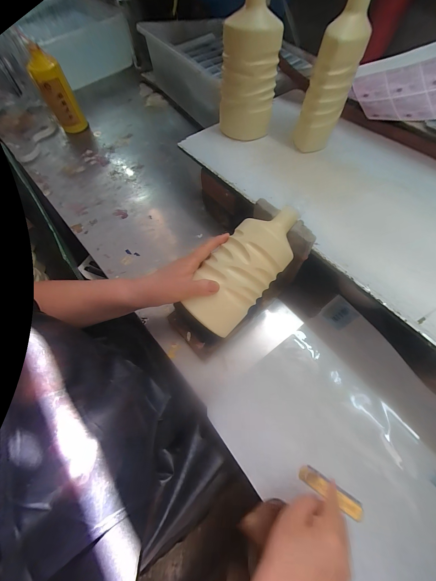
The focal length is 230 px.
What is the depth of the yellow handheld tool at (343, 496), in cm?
33.4
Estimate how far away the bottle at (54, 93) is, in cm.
61.8
